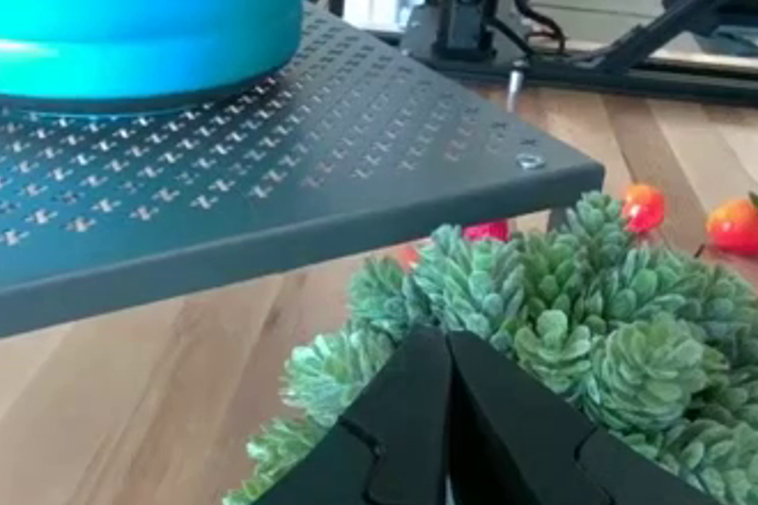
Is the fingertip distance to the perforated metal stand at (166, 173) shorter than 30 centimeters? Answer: Yes
